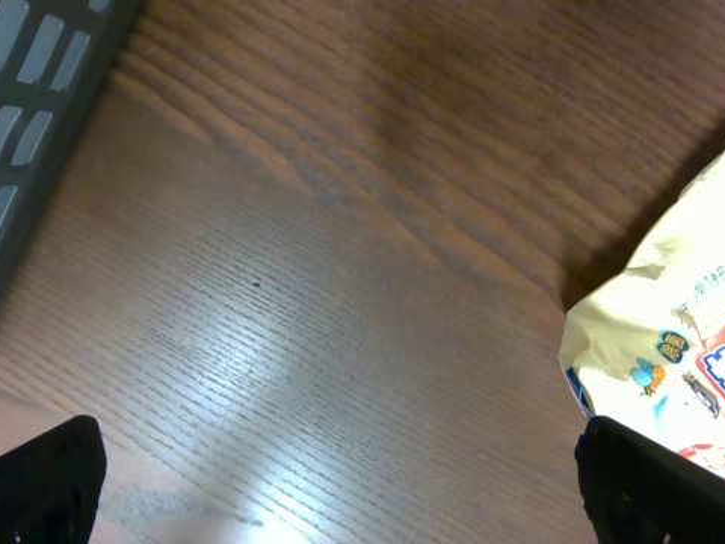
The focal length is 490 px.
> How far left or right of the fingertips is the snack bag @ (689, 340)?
right: 6 in
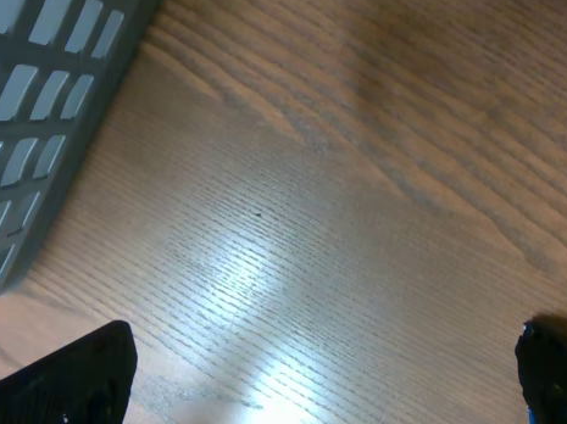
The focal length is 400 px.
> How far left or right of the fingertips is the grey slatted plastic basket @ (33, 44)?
left: 4 in
